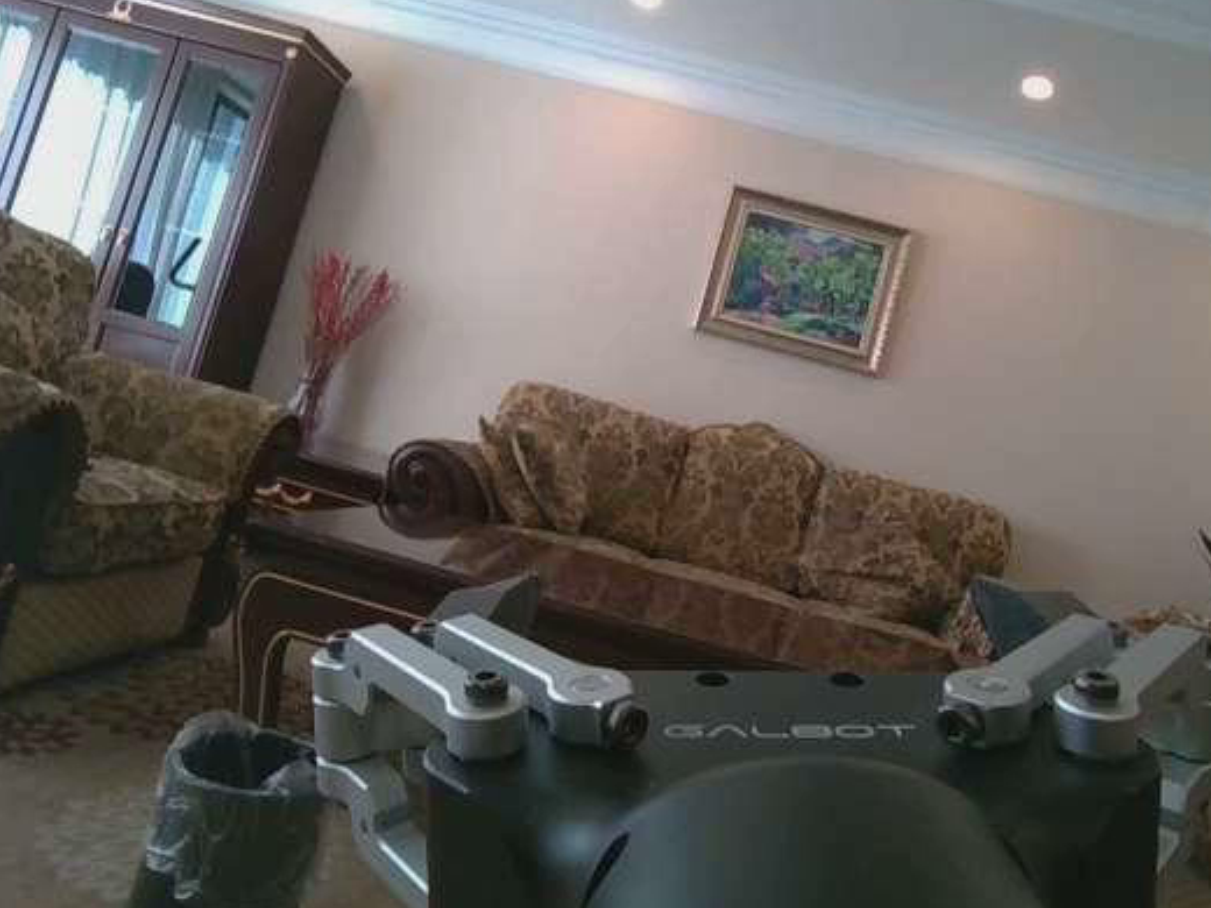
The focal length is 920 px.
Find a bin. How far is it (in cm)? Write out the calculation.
Pixel: (231, 818)
Edge pixels: (152, 818), (313, 863)
Apparent size = √((313 - 152)² + (863 - 818)²) = 167 px
Physical size ≈ 21.6 cm
Distance from the camera = focal length · physical size / apparent size = 920 · 21.6 / 167 = 119.0 cm
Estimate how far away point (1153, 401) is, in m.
3.81
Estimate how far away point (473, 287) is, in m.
3.95
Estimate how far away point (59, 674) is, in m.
2.02
